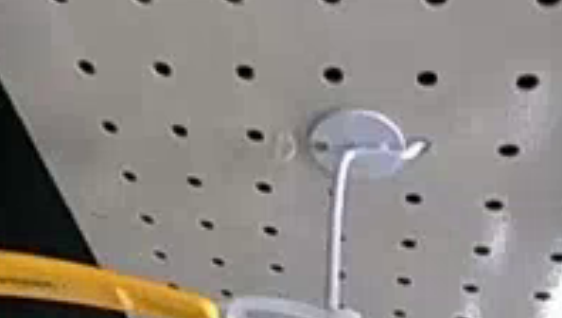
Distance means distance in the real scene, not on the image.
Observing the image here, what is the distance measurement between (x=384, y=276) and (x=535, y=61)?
12.8 centimetres

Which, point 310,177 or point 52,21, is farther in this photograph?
point 310,177

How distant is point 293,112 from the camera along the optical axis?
21.4cm

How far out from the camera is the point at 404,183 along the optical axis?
0.757 ft

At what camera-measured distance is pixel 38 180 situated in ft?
1.11

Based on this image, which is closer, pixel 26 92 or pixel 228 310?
pixel 228 310

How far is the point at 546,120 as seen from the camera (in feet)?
0.65

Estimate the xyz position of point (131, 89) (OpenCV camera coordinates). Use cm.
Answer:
(-5.4, -2.5, 22.0)

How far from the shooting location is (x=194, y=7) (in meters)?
0.19

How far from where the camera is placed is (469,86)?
0.19 meters

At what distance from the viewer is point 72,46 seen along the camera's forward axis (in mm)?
209

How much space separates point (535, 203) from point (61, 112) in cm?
18.0

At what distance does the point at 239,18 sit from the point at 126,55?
0.04 m

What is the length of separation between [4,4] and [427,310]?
0.731ft

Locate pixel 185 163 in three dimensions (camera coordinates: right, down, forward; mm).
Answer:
(-38, 2, 244)

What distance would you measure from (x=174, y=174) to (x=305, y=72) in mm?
79

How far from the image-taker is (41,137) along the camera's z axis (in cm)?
25.0

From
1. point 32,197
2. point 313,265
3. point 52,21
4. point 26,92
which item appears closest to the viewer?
point 52,21

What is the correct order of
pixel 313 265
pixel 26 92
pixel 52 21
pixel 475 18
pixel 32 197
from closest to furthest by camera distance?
1. pixel 475 18
2. pixel 52 21
3. pixel 26 92
4. pixel 313 265
5. pixel 32 197

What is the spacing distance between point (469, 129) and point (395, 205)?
0.05 m

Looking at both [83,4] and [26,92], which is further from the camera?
[26,92]

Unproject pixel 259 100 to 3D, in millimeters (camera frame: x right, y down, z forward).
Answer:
(-8, -20, 213)

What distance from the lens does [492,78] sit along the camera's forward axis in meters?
0.19
